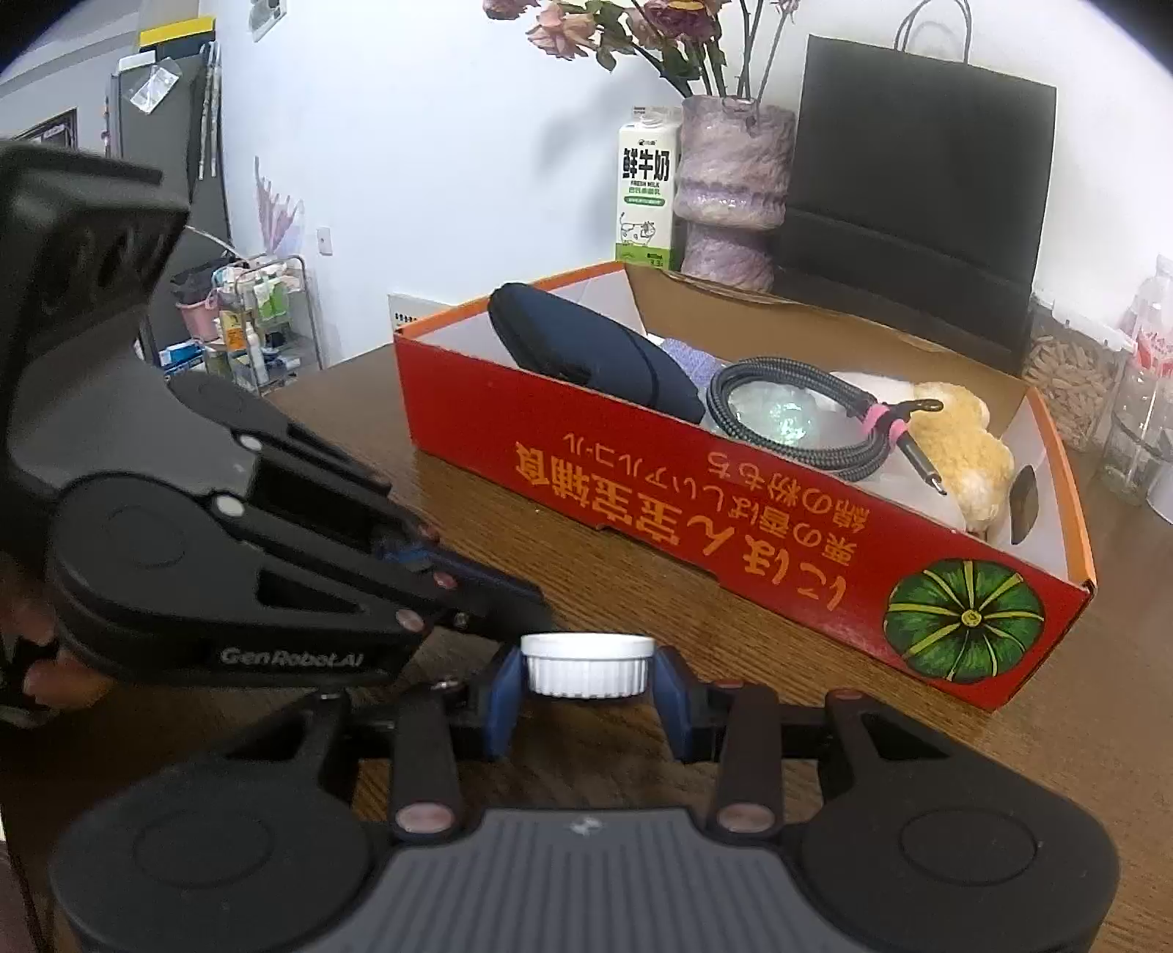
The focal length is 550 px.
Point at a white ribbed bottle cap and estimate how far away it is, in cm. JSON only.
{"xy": [587, 664], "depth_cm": 14.0}
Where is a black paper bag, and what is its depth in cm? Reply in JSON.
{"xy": [917, 169], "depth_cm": 34.1}
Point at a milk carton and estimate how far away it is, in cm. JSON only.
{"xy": [646, 199], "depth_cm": 55.9}
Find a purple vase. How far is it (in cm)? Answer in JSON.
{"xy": [734, 184], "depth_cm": 45.9}
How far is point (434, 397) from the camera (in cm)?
26.2
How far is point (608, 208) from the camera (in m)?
0.707
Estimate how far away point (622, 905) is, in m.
0.043
